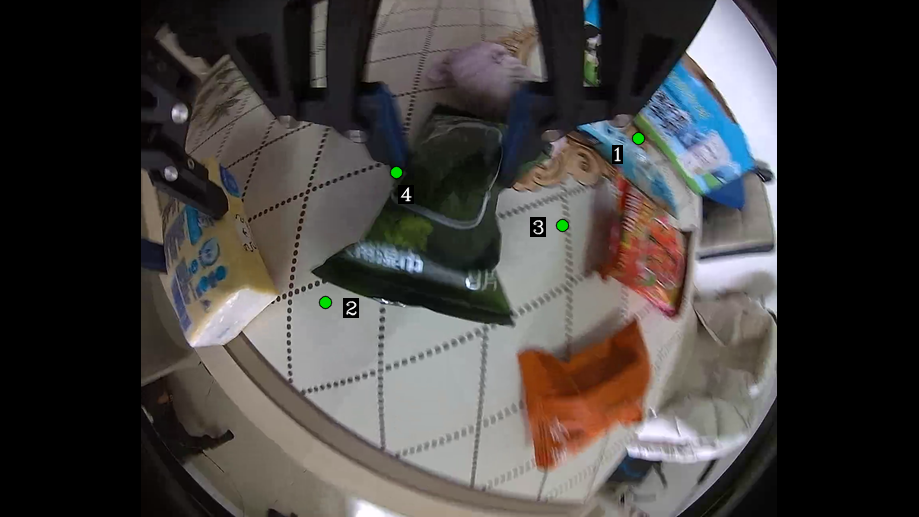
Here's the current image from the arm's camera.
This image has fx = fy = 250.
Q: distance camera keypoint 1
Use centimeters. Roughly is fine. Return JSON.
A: {"estimate_cm": 19}
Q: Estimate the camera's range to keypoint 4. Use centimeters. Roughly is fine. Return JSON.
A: {"estimate_cm": 10}
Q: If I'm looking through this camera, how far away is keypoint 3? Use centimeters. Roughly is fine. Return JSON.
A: {"estimate_cm": 15}
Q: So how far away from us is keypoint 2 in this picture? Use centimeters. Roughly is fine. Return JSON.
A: {"estimate_cm": 11}
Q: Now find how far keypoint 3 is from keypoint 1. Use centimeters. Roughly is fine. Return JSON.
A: {"estimate_cm": 17}
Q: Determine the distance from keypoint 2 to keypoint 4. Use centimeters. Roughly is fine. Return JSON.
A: {"estimate_cm": 8}
